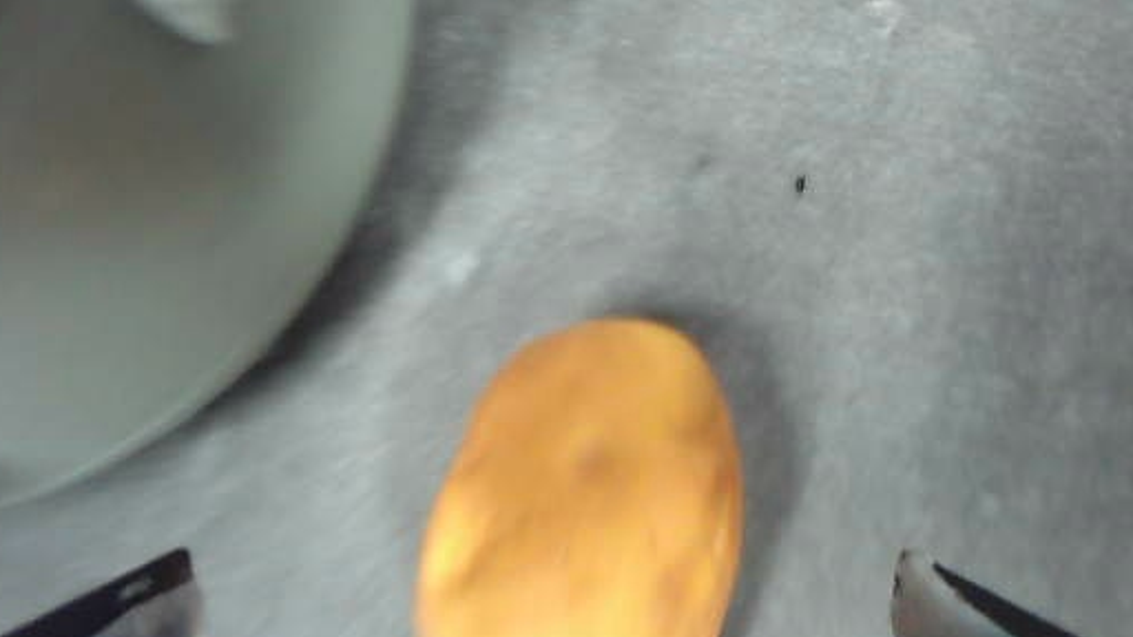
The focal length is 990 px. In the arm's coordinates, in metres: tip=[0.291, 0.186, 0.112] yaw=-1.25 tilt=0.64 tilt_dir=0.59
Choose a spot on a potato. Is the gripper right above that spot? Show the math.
Potato: pixel (580, 558)
Going straight down, the gripper lands at: (595, 589)
Error right in the image ≈ -0.003 m
Error up in the image ≈ 0.005 m
Image right, in the arm's axes = (cos(yaw), sin(yaw)) = (cos(-1.25), sin(-1.25)) = (0.315, -0.949)
Image up, in the arm's axes = (-sin(yaw), cos(yaw)) = (0.949, 0.315)
Move = error right × image right + error up × image up = -0.003 × (0.315, -0.949) + 0.005 × (0.949, 0.315) = (0.004, 0.004) m
New position = tip + move = (0.291, 0.186) + (0.004, 0.004) = (0.295, 0.190) m
Length of the move = √(0.004² + 0.004²) = 0.006 m
Lined up (within 0.02 m)? 0.006 < 0.02, so yes
